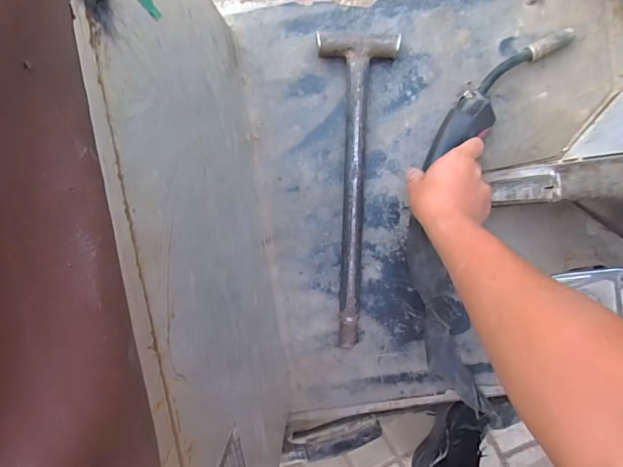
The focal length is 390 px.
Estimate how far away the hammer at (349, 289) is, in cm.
49.4
